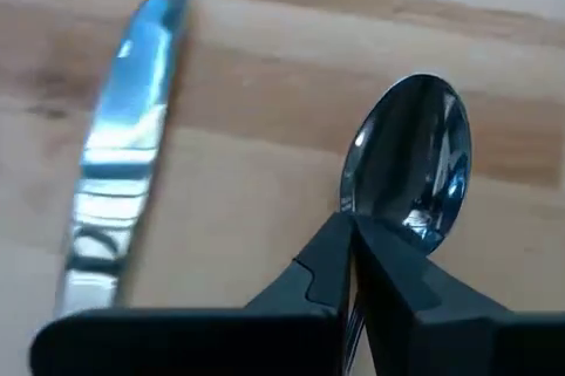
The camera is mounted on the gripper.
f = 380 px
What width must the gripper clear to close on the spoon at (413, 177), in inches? about 1.3 inches
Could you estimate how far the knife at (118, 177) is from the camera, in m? about 0.109 meters
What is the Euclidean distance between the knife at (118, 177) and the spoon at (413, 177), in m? about 0.084 meters
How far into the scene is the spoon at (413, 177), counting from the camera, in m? about 0.105 meters
